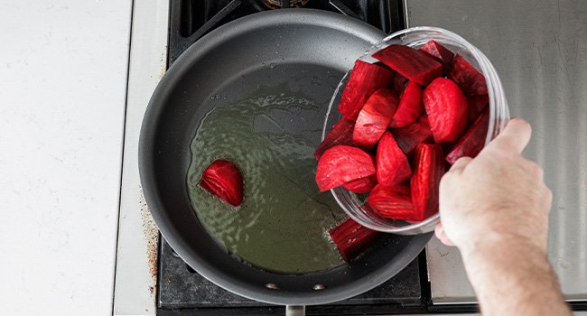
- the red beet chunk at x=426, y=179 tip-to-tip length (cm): 6.3
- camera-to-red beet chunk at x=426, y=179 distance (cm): 73.3
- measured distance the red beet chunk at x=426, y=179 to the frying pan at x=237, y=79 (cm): 26.1
